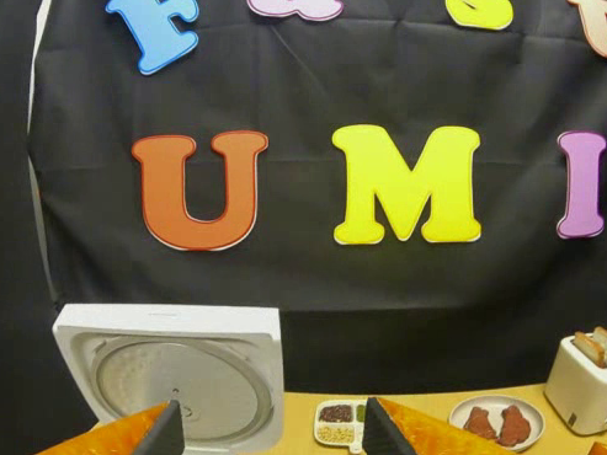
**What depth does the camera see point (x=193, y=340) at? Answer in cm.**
around 33.2cm

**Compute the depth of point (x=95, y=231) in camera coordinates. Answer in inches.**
around 34.1in

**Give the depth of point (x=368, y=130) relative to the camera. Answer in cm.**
around 82.9cm

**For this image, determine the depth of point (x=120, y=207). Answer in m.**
around 0.865m

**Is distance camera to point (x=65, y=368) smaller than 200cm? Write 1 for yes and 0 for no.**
1

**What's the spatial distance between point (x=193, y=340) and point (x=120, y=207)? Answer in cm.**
around 65.4cm

